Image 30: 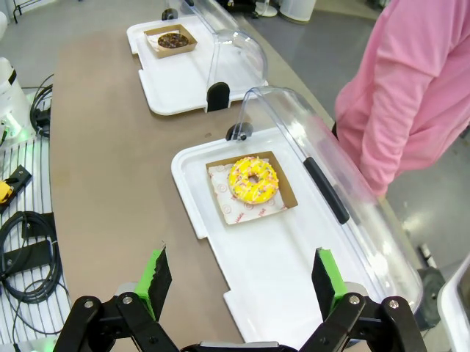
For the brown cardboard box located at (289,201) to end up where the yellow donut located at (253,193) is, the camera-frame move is 0.069 meters to the left, 0.015 meters up and 0.011 meters back.
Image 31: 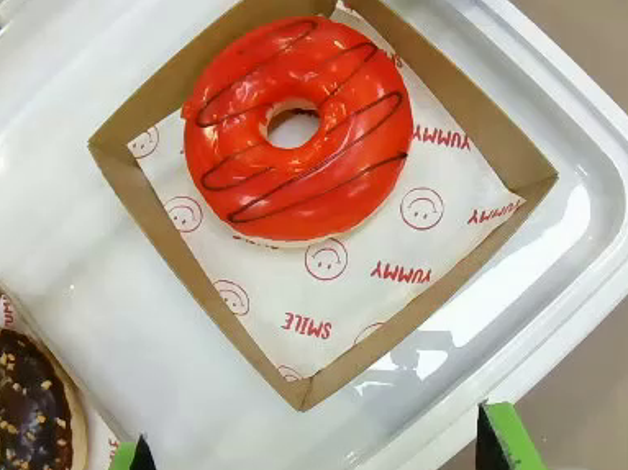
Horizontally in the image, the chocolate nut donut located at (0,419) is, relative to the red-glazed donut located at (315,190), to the left.
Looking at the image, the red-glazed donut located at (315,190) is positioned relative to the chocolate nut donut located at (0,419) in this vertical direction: up.
